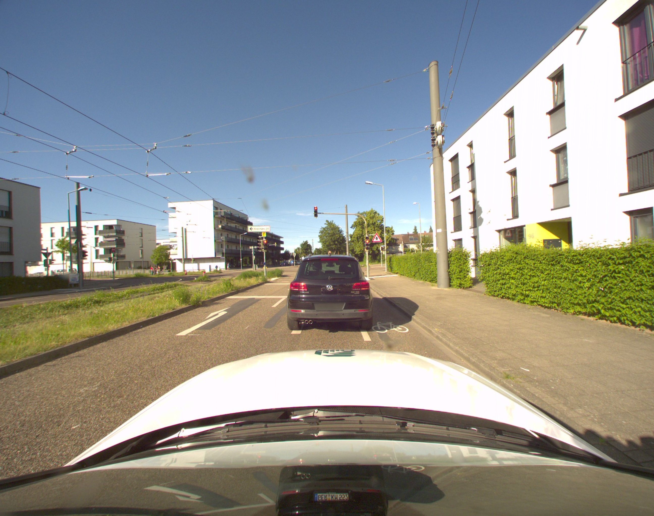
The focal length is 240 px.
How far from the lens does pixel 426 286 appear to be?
11.3 meters

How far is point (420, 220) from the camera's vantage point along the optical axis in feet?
103

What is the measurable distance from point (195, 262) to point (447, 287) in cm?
6117

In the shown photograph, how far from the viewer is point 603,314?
4905 mm

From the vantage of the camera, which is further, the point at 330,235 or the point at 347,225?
the point at 330,235

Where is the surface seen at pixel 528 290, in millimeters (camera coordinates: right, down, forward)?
(5353, 912, 6661)

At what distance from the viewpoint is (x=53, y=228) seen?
198ft

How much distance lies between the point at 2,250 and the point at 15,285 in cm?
558

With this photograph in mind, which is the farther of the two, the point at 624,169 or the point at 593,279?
the point at 624,169

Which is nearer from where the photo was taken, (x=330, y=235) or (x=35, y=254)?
(x=35, y=254)

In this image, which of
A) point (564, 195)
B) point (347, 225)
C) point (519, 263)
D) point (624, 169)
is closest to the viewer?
point (519, 263)

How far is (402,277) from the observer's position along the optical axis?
17.2m

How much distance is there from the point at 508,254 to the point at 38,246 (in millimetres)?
34644

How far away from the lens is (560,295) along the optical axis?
18.7 ft

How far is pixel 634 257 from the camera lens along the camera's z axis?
423cm

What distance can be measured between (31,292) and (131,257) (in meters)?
53.5

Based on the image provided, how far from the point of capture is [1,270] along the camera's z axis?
64.0 ft

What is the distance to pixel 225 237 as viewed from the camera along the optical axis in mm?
62158

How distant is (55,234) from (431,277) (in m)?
86.7

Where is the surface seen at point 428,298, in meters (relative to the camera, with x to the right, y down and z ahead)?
(3.29, 1.40, 8.32)

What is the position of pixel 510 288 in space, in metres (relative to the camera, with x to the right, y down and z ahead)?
(5.42, 0.95, 7.44)

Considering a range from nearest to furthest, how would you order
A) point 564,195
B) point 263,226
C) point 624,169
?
1. point 624,169
2. point 564,195
3. point 263,226

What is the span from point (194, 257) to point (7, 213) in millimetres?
37463
